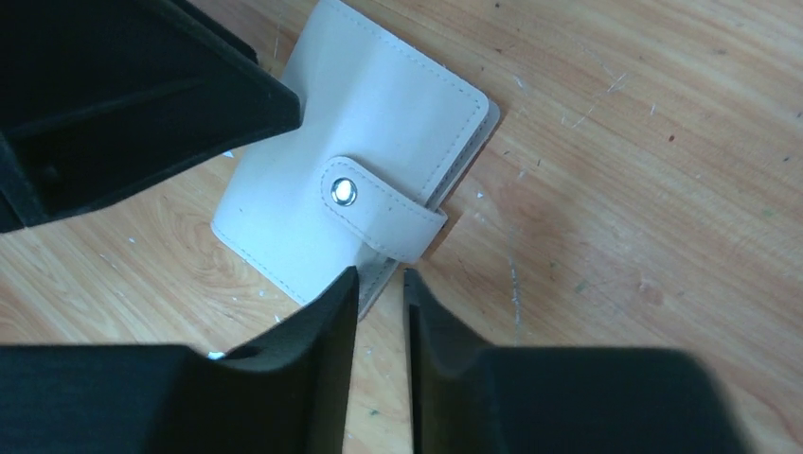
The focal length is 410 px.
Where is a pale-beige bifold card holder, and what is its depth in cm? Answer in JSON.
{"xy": [338, 188], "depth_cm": 15.4}
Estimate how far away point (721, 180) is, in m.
0.121
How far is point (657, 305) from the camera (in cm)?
13.1
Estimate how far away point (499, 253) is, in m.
0.147
